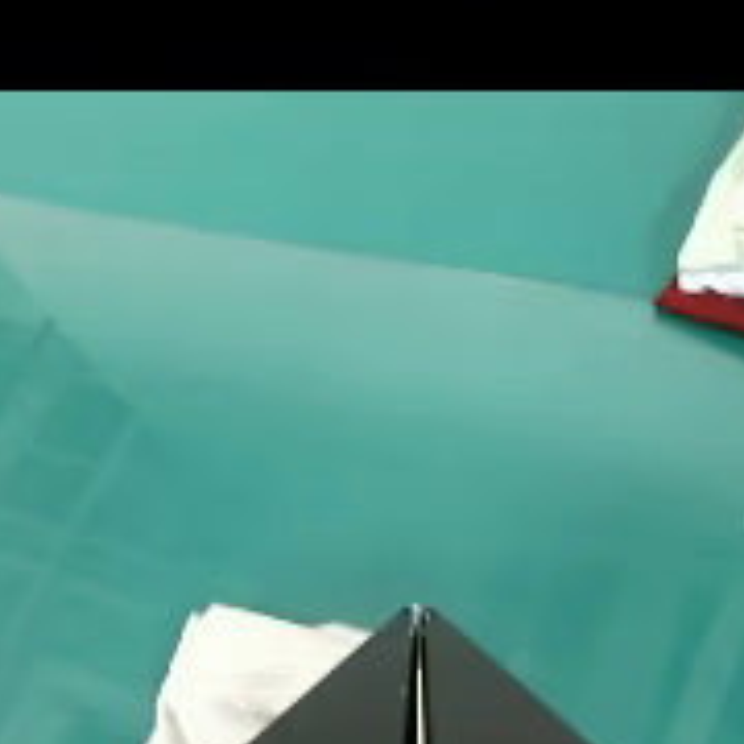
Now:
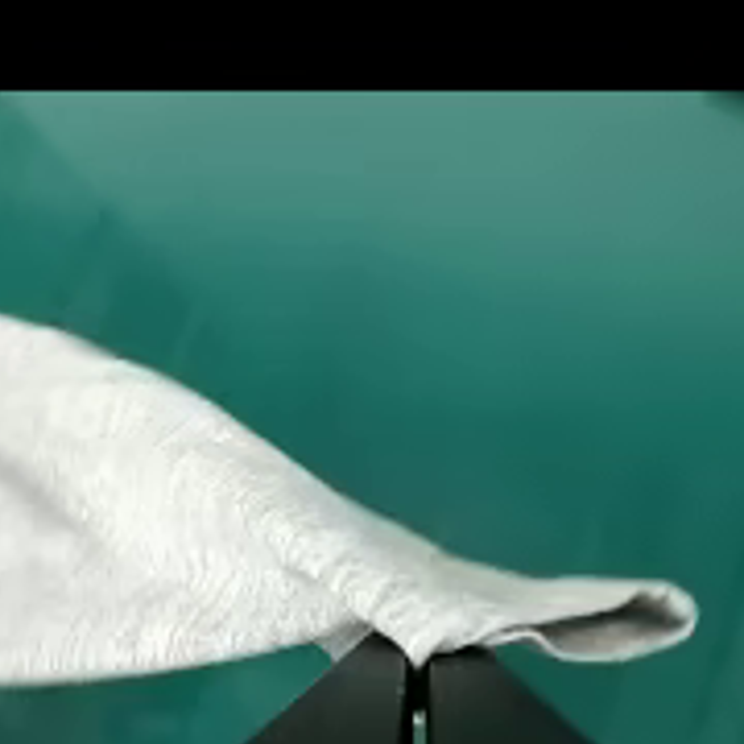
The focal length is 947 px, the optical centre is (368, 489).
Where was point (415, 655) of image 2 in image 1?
moved
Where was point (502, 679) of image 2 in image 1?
on the gripper
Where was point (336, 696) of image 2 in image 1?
on the gripper
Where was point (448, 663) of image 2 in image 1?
on the gripper
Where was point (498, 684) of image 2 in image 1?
on the gripper
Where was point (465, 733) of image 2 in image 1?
on the gripper
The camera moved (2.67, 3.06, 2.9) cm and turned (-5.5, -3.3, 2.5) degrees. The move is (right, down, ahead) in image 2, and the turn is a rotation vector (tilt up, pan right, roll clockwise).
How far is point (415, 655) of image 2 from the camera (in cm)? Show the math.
Match in image 1: it moved, so can't triangulate
Depth by eye ≈ 14.5 cm
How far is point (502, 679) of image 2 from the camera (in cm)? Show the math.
Match in image 1: it moves with the camera, so can't triangulate
Depth by eye ≈ 13.2 cm
